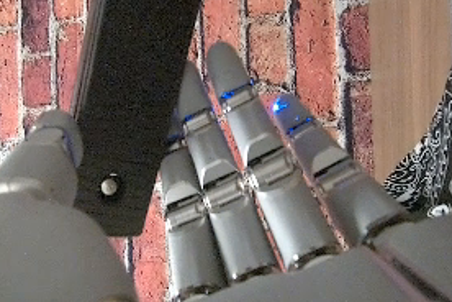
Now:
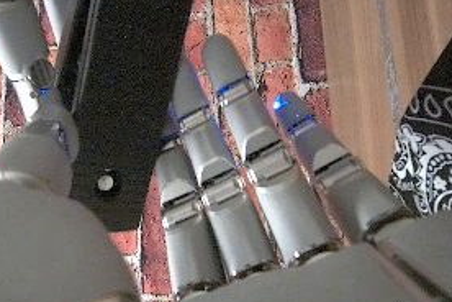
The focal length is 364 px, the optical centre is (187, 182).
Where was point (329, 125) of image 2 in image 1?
[367, 46]
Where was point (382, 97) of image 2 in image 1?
[438, 1]
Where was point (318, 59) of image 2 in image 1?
out of view
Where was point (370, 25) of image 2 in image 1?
out of view
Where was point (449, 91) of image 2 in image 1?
out of view
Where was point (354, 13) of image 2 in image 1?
out of view
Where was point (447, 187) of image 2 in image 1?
out of view
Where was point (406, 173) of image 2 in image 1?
out of view
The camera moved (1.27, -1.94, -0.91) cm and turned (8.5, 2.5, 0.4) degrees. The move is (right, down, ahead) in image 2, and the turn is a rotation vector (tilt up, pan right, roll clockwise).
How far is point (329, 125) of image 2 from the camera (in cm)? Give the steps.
In image 1: (367, 46)
Lens distortion: small, but non-square pixels can throw off triangulation
Estimated depth ≈ 56.5 cm
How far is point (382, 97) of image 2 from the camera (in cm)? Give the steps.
In image 1: (438, 1)
Lens distortion: small, but non-square pixels can throw off triangulation
Estimated depth ≈ 32.9 cm
